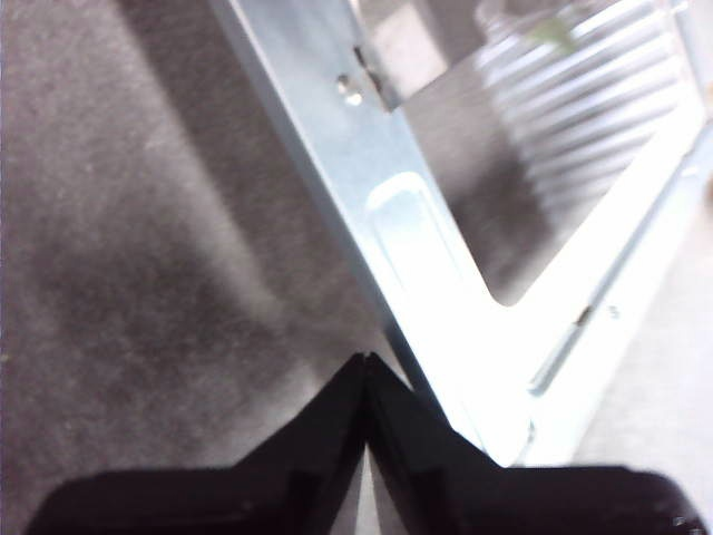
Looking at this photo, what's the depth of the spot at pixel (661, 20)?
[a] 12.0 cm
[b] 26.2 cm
b
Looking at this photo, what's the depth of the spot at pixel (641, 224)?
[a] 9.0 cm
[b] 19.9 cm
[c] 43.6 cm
b
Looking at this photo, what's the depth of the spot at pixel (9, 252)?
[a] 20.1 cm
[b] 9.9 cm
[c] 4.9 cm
b
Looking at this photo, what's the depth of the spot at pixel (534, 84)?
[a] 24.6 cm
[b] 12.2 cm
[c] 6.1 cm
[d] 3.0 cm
a
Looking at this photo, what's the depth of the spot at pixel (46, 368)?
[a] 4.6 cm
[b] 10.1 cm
b
